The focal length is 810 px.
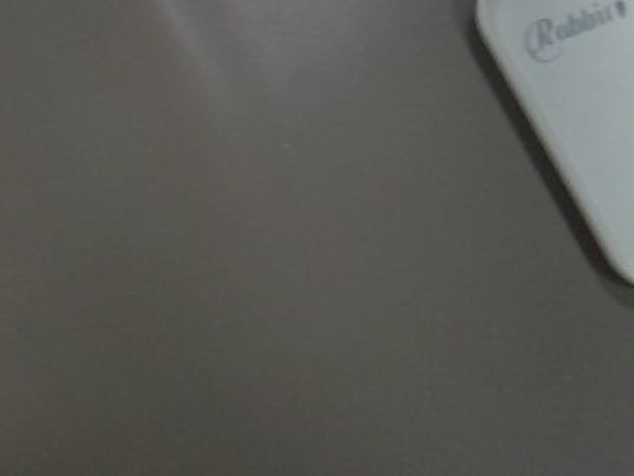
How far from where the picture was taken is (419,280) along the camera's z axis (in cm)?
45.8

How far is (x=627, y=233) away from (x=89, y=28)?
1.115 ft

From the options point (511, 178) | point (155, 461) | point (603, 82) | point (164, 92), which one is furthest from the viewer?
point (603, 82)

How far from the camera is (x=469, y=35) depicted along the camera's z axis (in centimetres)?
50.4

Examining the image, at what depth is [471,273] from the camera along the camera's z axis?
467 millimetres

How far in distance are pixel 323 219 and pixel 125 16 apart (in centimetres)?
16.1

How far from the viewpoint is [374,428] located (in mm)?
433

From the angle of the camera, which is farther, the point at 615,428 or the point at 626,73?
the point at 626,73

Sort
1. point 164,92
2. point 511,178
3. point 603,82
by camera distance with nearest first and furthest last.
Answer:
point 164,92, point 511,178, point 603,82

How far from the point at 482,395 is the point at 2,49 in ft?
1.06

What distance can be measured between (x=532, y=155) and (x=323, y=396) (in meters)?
0.20

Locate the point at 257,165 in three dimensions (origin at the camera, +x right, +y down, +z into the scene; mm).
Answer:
(-33, -40, 449)

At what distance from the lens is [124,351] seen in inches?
16.11

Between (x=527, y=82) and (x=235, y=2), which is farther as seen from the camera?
(x=527, y=82)

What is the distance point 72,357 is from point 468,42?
0.30 metres

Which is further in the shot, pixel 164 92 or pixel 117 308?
pixel 164 92

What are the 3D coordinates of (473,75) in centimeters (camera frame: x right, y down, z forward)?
(9.7, -10.0, 49.8)

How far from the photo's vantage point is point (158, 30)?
0.45 meters

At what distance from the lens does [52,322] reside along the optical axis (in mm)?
404

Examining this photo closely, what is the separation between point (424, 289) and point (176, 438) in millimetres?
157

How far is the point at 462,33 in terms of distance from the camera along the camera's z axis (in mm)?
503

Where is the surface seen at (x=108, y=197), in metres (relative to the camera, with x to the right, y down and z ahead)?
(-0.111, -0.022, 0.424)

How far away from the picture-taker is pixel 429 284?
18.08 inches
